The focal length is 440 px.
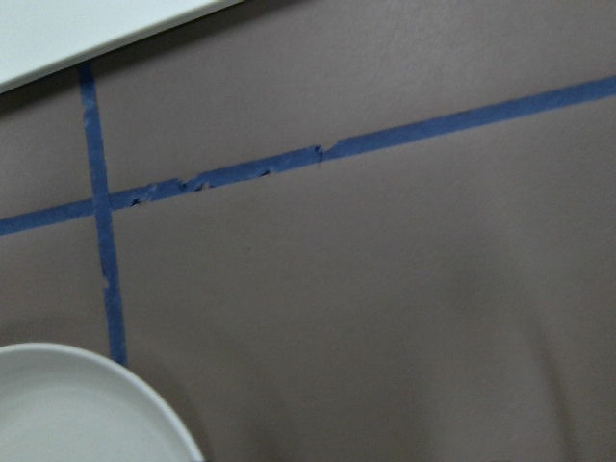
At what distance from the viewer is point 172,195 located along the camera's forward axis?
0.25 meters

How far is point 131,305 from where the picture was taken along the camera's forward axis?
0.25m

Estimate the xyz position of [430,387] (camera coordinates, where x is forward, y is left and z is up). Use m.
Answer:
(0.221, -0.060, -0.078)

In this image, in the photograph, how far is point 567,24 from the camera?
0.763 ft

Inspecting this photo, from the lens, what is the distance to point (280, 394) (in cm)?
23.0

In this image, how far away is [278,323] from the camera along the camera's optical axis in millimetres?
235

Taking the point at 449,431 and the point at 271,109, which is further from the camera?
the point at 271,109

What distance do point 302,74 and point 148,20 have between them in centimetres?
9.7

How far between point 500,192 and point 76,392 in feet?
0.82

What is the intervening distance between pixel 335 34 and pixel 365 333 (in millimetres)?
165

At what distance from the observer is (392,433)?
0.22m

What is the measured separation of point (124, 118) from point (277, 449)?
0.666ft

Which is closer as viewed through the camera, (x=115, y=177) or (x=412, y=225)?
(x=412, y=225)

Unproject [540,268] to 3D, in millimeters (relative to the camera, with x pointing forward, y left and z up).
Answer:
(219, -114, -19)

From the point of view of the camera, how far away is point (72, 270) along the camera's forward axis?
0.26 metres

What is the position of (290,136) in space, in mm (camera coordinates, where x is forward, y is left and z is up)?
(246, 11, 52)

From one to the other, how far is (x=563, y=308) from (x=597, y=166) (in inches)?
2.86

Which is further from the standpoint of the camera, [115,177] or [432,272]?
[115,177]

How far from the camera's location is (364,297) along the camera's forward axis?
9.07 inches

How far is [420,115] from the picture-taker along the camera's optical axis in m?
0.24

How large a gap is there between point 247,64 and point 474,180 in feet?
0.46
